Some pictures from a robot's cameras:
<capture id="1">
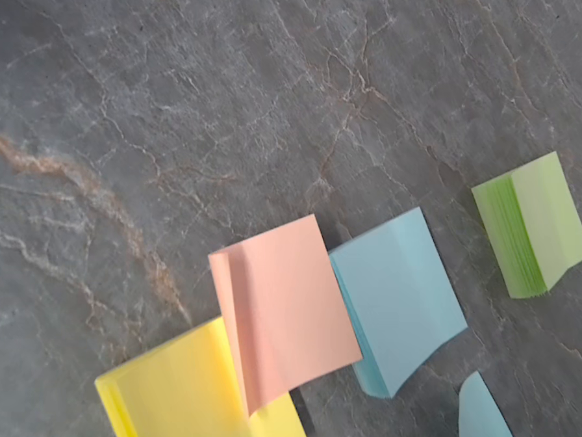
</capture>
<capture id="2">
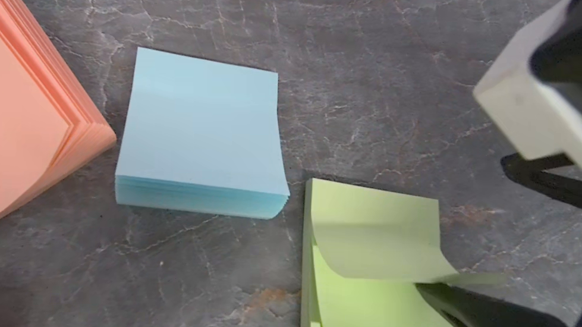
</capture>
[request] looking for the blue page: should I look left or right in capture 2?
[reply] left
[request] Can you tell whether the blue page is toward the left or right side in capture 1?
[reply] right
